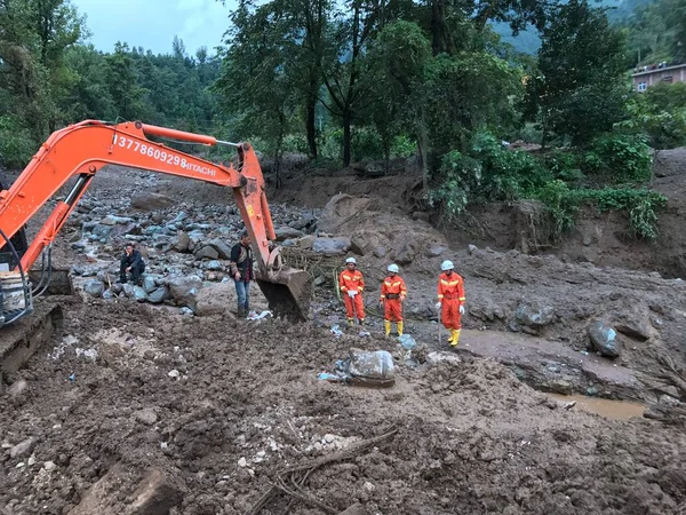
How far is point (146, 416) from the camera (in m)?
4.215
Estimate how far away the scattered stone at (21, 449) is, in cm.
390.7
